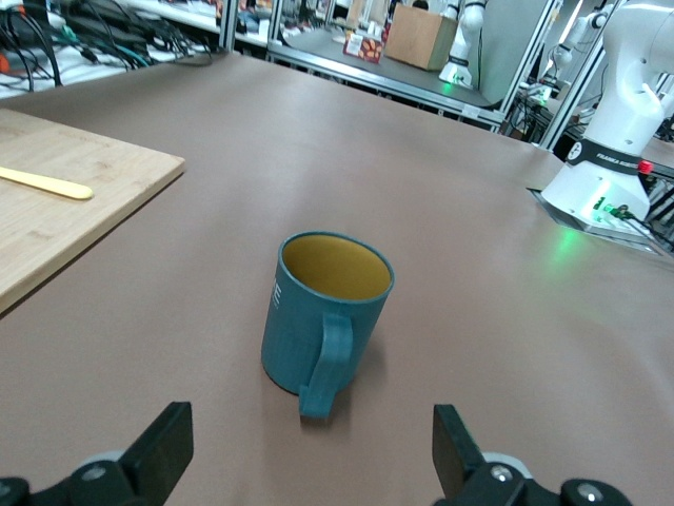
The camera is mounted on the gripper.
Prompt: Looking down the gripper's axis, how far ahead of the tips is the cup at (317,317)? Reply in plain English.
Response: To be level with the cup at (317,317), the gripper must still advance 3.6 inches.

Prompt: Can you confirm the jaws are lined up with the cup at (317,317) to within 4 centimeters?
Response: Yes.

